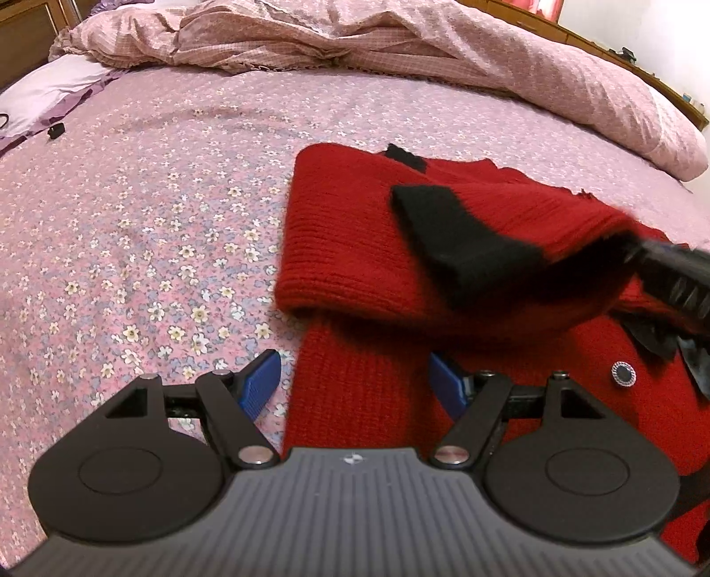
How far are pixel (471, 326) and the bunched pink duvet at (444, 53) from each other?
55.4 cm

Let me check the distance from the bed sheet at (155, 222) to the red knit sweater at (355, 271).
16.6 cm

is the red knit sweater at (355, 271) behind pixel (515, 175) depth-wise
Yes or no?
no

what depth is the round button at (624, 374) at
16.3 cm

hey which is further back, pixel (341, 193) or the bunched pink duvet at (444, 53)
the bunched pink duvet at (444, 53)

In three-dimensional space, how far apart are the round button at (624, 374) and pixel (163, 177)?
39.8 cm

